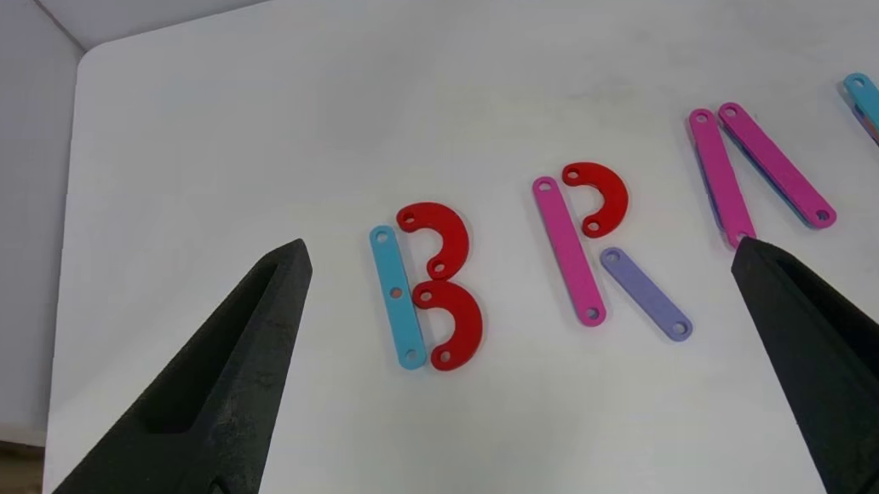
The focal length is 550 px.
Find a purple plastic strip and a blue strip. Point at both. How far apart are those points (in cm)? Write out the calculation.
Purple plastic strip: pixel (635, 281), depth ≈ 40.5 cm
Blue strip: pixel (382, 237), depth ≈ 43.9 cm
Offset across the image ≈ 19.7 cm
Depth offset = 43.9 − 40.5 = 3.4 cm
Total distance = √(offset across the image² + depth offset²) = √(19.7² + 3.4²) = 20.0 cm
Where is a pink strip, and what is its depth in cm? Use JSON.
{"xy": [571, 255], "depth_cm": 41.3}
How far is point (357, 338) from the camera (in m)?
0.41
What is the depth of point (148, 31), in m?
0.58
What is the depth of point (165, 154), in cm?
51.0
